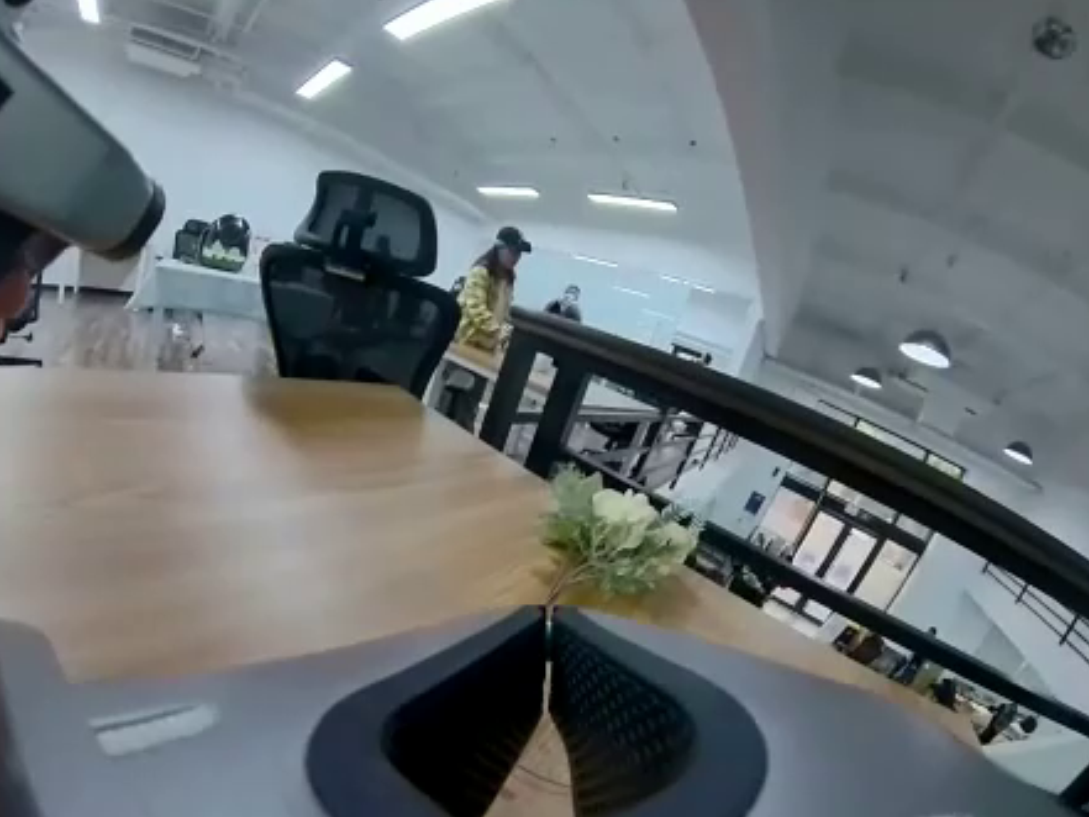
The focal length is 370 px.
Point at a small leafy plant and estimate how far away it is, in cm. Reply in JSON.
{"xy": [613, 534], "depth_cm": 40.2}
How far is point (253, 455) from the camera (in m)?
0.369
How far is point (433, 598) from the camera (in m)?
0.293
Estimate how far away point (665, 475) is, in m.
2.876
